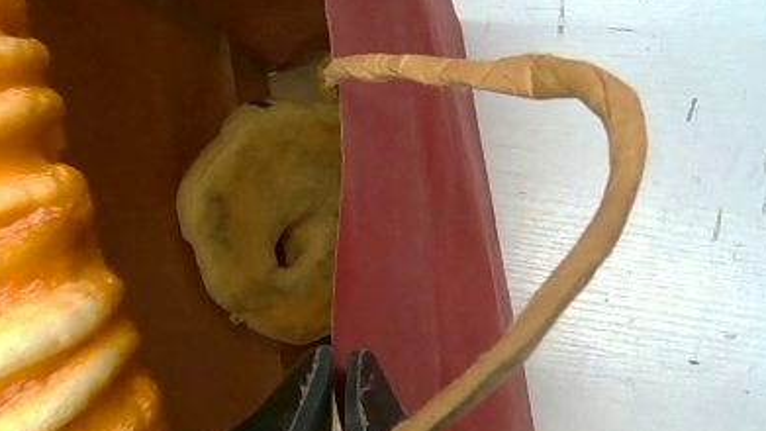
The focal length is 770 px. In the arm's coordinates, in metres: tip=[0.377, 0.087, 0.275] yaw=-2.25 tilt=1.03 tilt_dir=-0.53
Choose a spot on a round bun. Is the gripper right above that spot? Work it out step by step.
Round bun: at (263, 224)
Going straight down, the gripper lands at: (338, 369)
Gap right in the picture: about -0.077 m
Gap up in the picture: about 0.062 m
Picture right, in the arm's axes = (cos(yaw), sin(yaw)) = (cos(-2.25), sin(-2.25)) = (-0.628, -0.778)
Picture up, in the arm's axes = (-sin(yaw), cos(yaw)) = (0.778, -0.628)
Move = gap right * picture right + gap up * picture up = -0.077 * (-0.628, -0.778) + 0.062 * (0.778, -0.628) = (0.097, 0.021) m
Goal = tip + move = (0.377, 0.087) + (0.097, 0.021) = (0.474, 0.108) m
Distance to move = sqrt(0.097^2 + 0.021^2) = 0.099 m
Lined up (within 0.02 m)? 0.099 >= 0.02, so no
